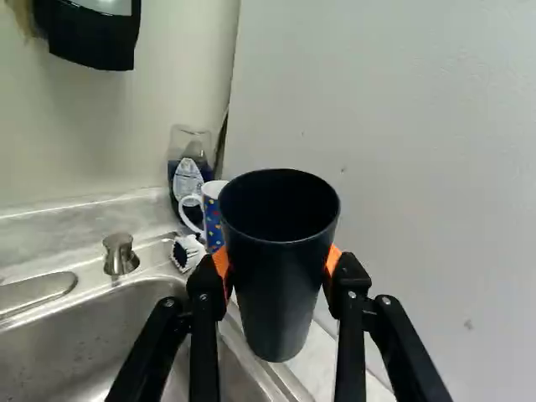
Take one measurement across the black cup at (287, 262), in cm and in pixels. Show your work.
Physical size ≈ 15.1 cm
Endpoints: (274, 169), (300, 349)
Size in pixels = √((300 − 274)² + (349 − 169)²) = 182 px
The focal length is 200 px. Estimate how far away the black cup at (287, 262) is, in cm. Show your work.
Distance = focal length × physical size ÷ size in pixels = 200 × 15.1 ÷ 182 = 16.6 cm
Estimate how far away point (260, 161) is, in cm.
38.0
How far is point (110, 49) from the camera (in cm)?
23.4
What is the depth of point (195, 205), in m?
0.413
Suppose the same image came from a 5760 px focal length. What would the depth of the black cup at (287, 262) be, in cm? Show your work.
Distance = focal length × physical size ÷ size in pixels = 5760 × 15.1 ÷ 182 = 477.9 cm
